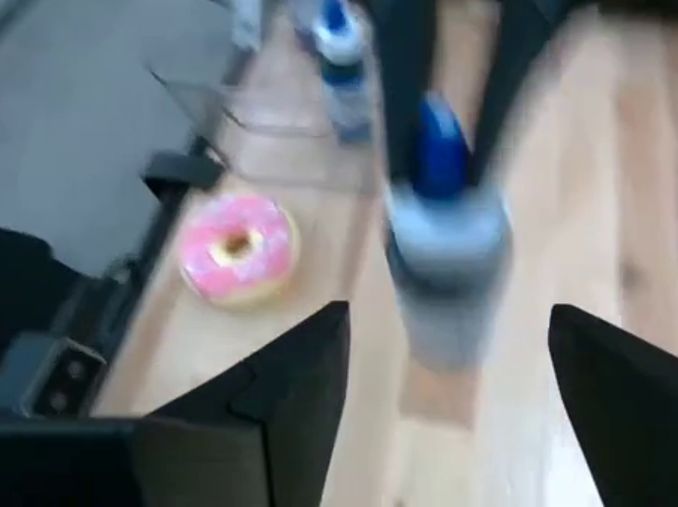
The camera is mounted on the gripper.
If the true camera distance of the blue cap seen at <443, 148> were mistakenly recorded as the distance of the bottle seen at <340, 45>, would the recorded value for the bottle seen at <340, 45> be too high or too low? too low
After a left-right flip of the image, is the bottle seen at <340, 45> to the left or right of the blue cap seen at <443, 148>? right
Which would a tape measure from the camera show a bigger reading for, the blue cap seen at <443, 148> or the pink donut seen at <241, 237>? the pink donut
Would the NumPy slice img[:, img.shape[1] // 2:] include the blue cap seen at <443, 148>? yes
